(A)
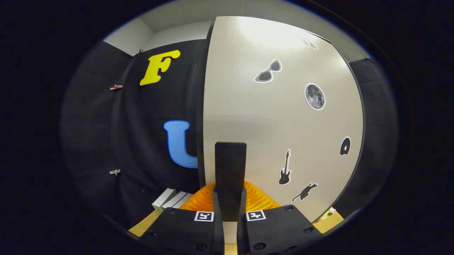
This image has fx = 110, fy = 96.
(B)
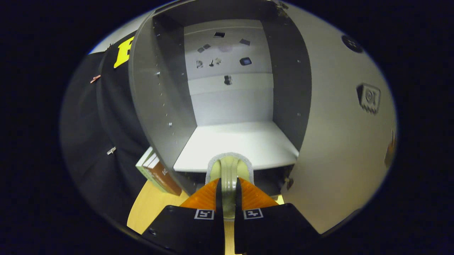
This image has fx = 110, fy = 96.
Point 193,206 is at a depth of 73 mm.
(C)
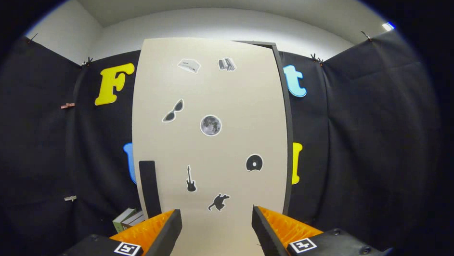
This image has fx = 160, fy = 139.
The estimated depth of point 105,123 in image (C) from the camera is 504 mm.
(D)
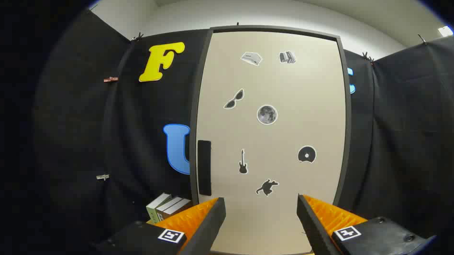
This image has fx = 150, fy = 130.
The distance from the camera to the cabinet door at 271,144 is 297 mm.
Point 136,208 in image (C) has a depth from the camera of 485 mm.
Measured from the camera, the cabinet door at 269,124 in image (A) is 150 mm away.
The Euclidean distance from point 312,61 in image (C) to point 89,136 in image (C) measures 1063 mm.
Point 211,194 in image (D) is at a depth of 318 mm.
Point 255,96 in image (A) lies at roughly 149 mm from the camera.
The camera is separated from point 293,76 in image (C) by 552 mm.
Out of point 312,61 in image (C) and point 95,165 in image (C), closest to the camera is point 95,165 in image (C).
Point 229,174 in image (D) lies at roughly 311 mm from the camera.
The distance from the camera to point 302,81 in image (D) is 285 mm.
